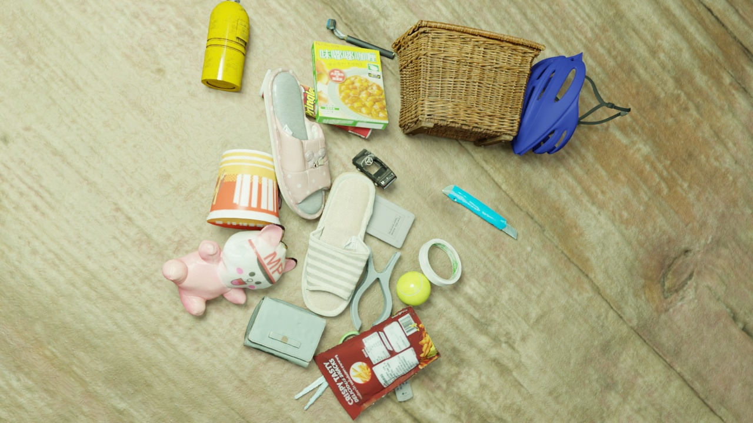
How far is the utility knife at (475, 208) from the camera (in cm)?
109.2
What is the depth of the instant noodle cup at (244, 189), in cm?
94.6
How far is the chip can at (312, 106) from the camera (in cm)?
100.9
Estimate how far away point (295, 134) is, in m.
0.926
